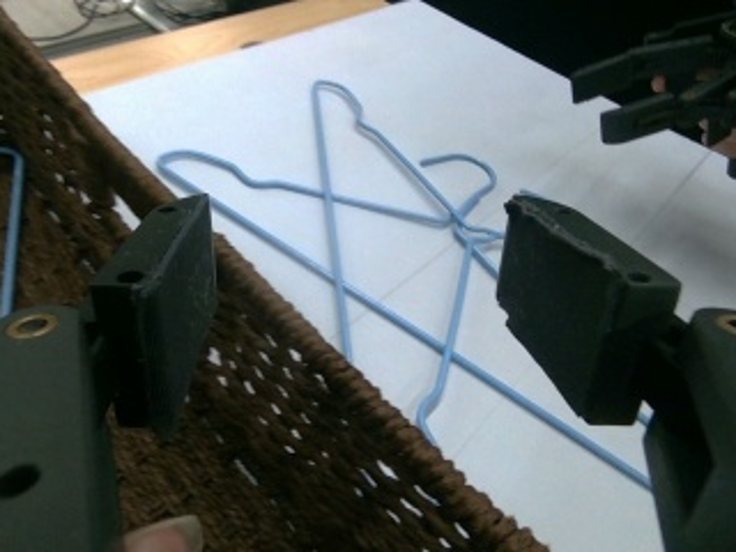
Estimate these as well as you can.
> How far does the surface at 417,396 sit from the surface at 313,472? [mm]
About 113 millimeters.
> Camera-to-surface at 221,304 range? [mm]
About 181 millimeters.
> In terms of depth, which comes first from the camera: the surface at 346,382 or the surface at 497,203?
The surface at 346,382.
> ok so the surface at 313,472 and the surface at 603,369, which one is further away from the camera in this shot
The surface at 313,472.
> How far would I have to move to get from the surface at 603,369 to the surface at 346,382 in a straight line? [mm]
About 74 millimeters.
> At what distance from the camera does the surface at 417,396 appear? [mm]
About 278 millimeters.
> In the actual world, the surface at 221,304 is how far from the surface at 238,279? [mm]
About 23 millimeters.
